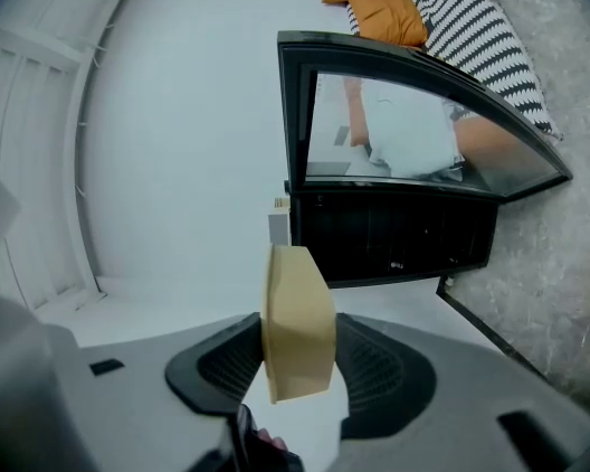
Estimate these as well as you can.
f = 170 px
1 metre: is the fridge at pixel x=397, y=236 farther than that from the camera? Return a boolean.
False

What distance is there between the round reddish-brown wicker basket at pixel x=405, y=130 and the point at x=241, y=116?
No round reddish-brown wicker basket visible.

